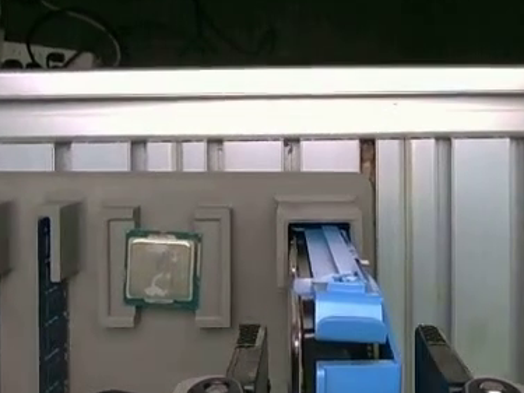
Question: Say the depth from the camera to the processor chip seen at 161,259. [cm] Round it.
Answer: about 27 centimetres

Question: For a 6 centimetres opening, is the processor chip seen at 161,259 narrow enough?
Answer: yes

